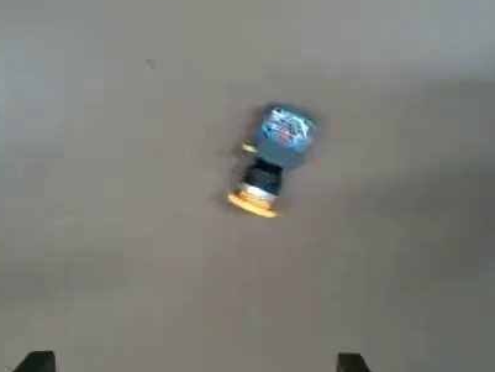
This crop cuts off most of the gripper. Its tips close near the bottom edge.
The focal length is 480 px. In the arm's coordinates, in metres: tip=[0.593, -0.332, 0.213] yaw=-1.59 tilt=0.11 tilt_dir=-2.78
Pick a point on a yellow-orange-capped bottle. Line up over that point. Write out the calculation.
Yellow-orange-capped bottle: pixel (272, 160)
Going straight down, the gripper lands at: (206, 209)
Offset right in the picture ~ 0.047 m
Offset up in the picture ~ 0.038 m
Picture right, in the arm's axes = (cos(yaw), sin(yaw)) = (cos(-1.59), sin(-1.59)) = (-0.019, -1.000)
Picture up, in the arm's axes = (-sin(yaw), cos(yaw)) = (1.000, -0.019)
Move = offset right * picture right + offset up * picture up = 0.047 * (-0.019, -1.000) + 0.038 * (1.000, -0.019) = (0.037, -0.048) m
Goal = tip + move = (0.593, -0.332) + (0.037, -0.048) = (0.630, -0.380) m
Distance to move = sqrt(0.037**2 + (-0.048)**2) = 0.061 m
Lined up before moving (within 0.02 m)? 0.061 >= 0.02, so no
